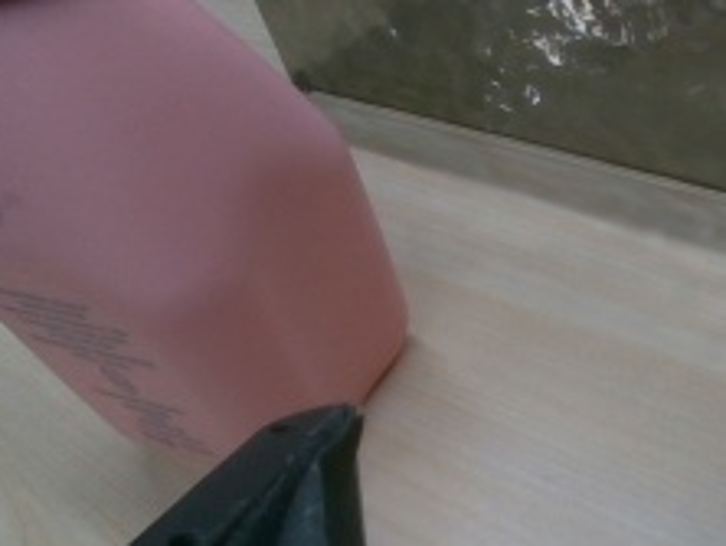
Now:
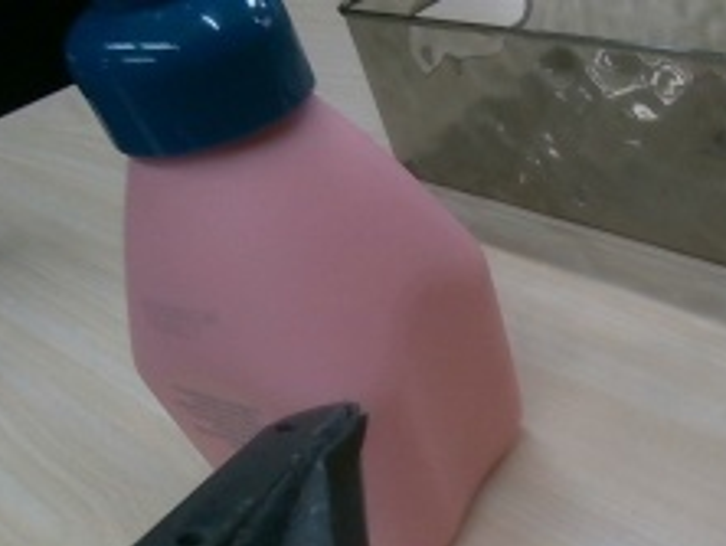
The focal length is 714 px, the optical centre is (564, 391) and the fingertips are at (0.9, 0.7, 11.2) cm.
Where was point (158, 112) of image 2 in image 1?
out of view
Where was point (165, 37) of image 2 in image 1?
out of view
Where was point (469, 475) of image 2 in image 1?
[351, 384]
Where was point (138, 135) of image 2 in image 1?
out of view
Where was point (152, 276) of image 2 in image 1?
out of view
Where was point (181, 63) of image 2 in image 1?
out of view
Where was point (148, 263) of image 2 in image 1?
out of view
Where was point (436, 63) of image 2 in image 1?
out of view
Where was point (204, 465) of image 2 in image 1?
[56, 382]
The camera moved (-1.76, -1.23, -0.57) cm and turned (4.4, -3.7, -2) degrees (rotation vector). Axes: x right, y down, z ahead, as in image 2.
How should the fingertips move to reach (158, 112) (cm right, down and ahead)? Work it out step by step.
Same point in image 1: out of view, so can't triangulate
Estimated depth ≈ 11.6 cm
Right of the camera = (x - centre x) * depth / focal length = (158 - 564) * 11.6 / 714 = -6.6 cm
Down from the camera = (y - centre y) * depth / focal length = (112 - 391) * 11.6 / 714 = -4.5 cm
From the fingertips = (right, down, depth) - fingertips = (-6.6, -4.5, 11.6) - (0.9, 0.7, 11.2) = (-7.5, -5.2, 0.4) cm
Between the fingers? no
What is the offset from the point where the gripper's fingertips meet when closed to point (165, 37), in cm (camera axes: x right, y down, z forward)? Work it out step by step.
Same point in image 1: out of view, so can't triangulate
Estimated depth ≈ 11.2 cm
Right of the camera = (x - centre x) * depth / focal length = (165 - 564) * 11.2 / 714 = -6.3 cm
Down from the camera = (y - centre y) * depth / focal length = (37 - 391) * 11.2 / 714 = -5.6 cm
From the fingertips = (right, down, depth) - fingertips = (-6.3, -5.6, 11.2) - (0.9, 0.7, 11.2) = (-7.2, -6.3, 0.0) cm
Between the fingers? no
